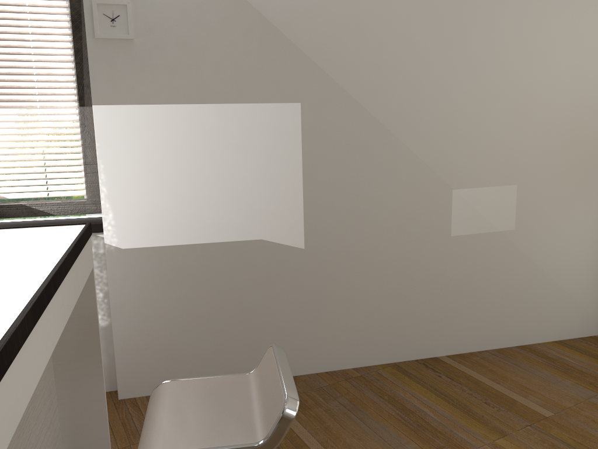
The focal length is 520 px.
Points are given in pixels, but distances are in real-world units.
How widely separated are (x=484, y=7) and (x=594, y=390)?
233 cm

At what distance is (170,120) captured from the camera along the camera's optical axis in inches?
108

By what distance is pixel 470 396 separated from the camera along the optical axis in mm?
2958

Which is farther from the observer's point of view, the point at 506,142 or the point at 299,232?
the point at 506,142

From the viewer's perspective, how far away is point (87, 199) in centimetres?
297

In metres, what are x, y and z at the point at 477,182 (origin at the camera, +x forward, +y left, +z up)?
(3.27, -1.13, 0.26)

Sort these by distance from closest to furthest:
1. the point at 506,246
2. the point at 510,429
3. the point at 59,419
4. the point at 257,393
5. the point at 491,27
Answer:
the point at 257,393 → the point at 59,419 → the point at 510,429 → the point at 491,27 → the point at 506,246

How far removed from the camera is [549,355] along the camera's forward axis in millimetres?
3459

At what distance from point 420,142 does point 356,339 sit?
4.21 feet

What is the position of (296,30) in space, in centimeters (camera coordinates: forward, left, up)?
(281, 1, 106)

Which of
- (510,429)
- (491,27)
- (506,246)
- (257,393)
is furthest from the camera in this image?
(506,246)

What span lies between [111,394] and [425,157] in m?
2.33

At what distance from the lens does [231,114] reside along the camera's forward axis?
2814 mm

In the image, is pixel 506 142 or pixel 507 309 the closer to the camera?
pixel 506 142

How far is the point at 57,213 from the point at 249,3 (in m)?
1.58

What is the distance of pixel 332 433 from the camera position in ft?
8.62

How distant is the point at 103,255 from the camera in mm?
2900

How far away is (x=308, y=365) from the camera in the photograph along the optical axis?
3.22m

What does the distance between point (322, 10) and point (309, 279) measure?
5.01ft

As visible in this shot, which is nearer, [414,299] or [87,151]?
[87,151]

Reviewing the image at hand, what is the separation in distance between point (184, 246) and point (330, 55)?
1.34m

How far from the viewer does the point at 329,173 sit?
302 cm

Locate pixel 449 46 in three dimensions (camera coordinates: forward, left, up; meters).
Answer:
(3.05, -0.89, 1.05)
